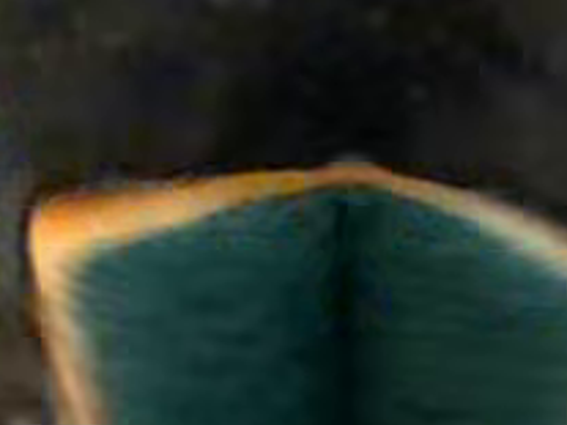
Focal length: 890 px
The distance from the camera to point (494, 69) is 8.3 centimeters.
The photo places point (357, 352) at a depth of 7.5 centimeters.
The depth of point (530, 23) is 8.3 centimeters.
The distance between the lens and point (409, 305) is 7.4 centimeters.
The depth of point (146, 69) is 8.4 centimeters.
The camera is separated from point (469, 360) by 7.3 centimeters.
